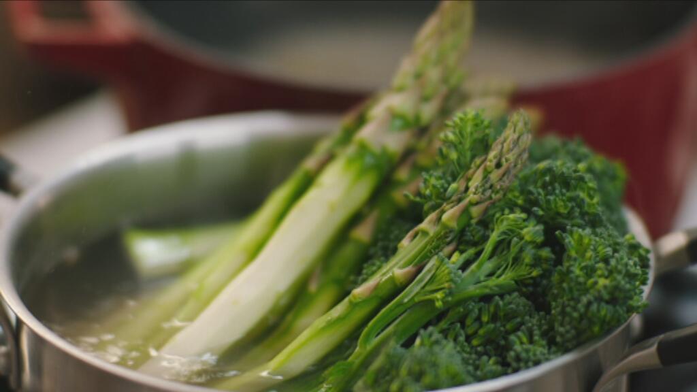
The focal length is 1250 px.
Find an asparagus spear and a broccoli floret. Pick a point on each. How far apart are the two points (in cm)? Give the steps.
Asparagus spear: at (218, 263), depth ≈ 45.5 cm
Broccoli floret: at (596, 284), depth ≈ 36.6 cm
Gap in the image plane ≈ 12.0 cm
Depth gap = 45.5 − 36.6 = 8.9 cm
Distance = √(gap in the image plane² + depth gap²) = √(12.0² + 8.9²) = 14.9 cm
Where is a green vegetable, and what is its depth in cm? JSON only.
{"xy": [520, 265], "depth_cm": 38.0}
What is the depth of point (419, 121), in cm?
45.4
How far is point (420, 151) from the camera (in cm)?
45.7
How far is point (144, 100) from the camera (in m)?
0.56
